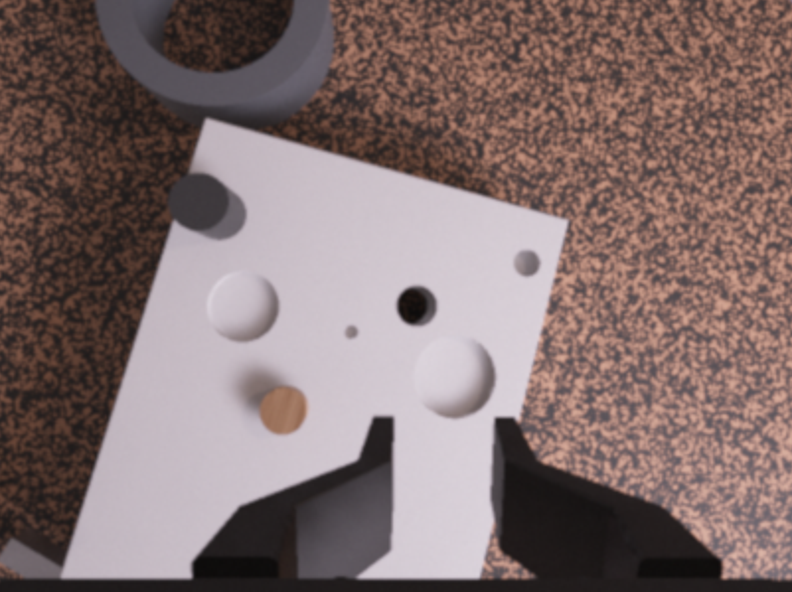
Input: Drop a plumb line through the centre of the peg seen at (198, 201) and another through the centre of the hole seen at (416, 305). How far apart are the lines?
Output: 97mm
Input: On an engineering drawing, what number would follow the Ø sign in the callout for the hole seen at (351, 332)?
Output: 6mm
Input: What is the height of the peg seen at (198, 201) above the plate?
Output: 36mm
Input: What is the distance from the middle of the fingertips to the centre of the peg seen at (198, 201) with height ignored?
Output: 113mm
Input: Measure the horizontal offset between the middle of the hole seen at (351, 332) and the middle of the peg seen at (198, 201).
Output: 79mm
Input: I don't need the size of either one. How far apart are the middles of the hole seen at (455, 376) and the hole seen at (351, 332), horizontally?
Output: 51mm
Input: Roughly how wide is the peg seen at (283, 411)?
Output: 20mm
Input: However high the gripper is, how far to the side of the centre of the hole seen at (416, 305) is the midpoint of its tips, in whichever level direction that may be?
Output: 34mm
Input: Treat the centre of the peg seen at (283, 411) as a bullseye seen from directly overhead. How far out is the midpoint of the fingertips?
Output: 55mm
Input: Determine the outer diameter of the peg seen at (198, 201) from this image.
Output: 23mm
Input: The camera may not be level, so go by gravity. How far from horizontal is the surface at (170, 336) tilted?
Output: 0 degrees
